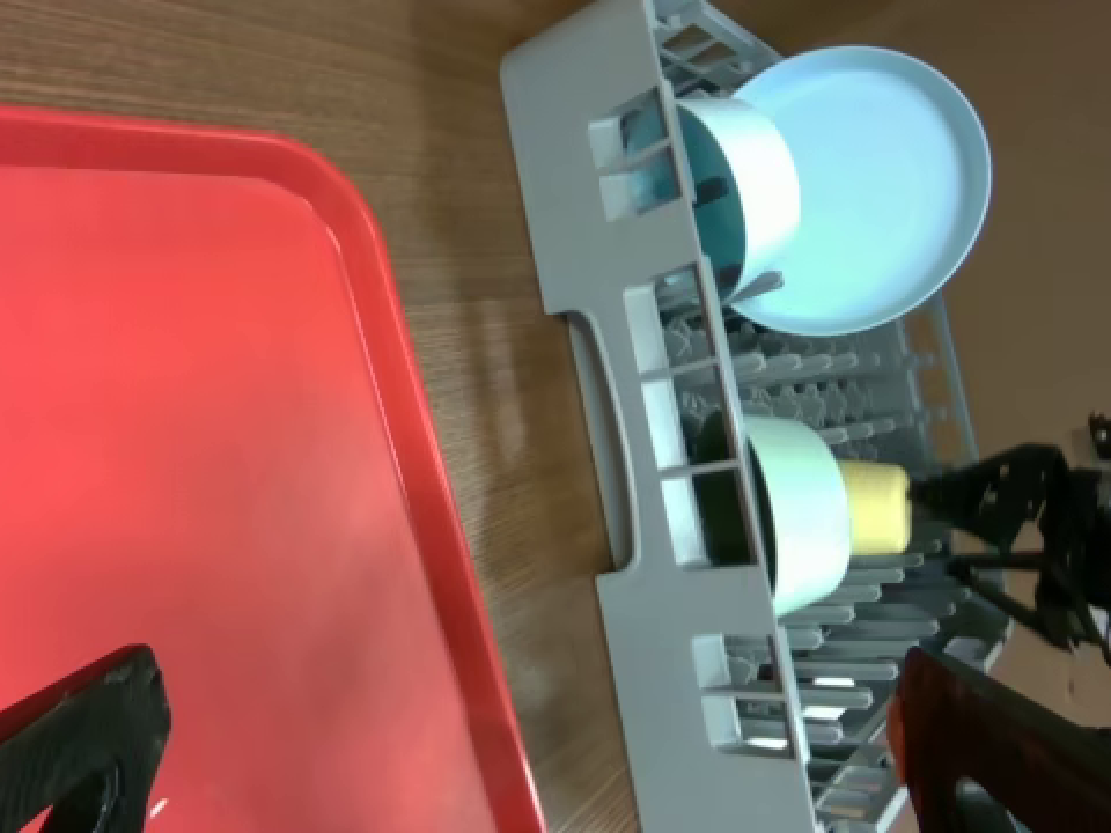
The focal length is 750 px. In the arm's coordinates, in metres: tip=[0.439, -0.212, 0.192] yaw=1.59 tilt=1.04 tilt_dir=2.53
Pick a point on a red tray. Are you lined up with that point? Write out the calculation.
Red tray: at (70, 417)
Spot straight below the gripper: (68, 662)
Error right in the picture ≈ -0.014 m
Error up in the picture ≈ 0.076 m
Picture right, in the arm's axes = (cos(yaw), sin(yaw)) = (cos(1.59), sin(1.59)) = (-0.019, 1.000)
Picture up, in the arm's axes = (-sin(yaw), cos(yaw)) = (-1.000, -0.019)
Move = error right × picture right + error up × picture up = -0.014 × (-0.019, 1.000) + 0.076 × (-1.000, -0.019) = (-0.076, -0.015) m
New position = tip + move = (0.439, -0.212) + (-0.076, -0.015) = (0.363, -0.227) m
Length of the move = √((-0.076)² + (-0.015)²) = 0.077 m
Lined up (within 0.02 m)? 0.077 ≥ 0.02, so no
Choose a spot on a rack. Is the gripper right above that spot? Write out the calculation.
Rack: at (663, 463)
Spot straight below the gripper: (68, 662)
Error right in the picture ≈ 0.247 m
Error up in the picture ≈ 0.101 m
Picture right, in the arm's axes = (cos(yaw), sin(yaw)) = (cos(1.59), sin(1.59)) = (-0.019, 1.000)
Picture up, in the arm's axes = (-sin(yaw), cos(yaw)) = (-1.000, -0.019)
Move = error right × picture right + error up × picture up = 0.247 × (-0.019, 1.000) + 0.101 × (-1.000, -0.019) = (-0.106, 0.245) m
New position = tip + move = (0.439, -0.212) + (-0.106, 0.245) = (0.333, 0.033) m
Length of the move = √((-0.106)² + 0.245²) = 0.267 m
Lined up (within 0.02 m)? 0.267 ≥ 0.02, so no
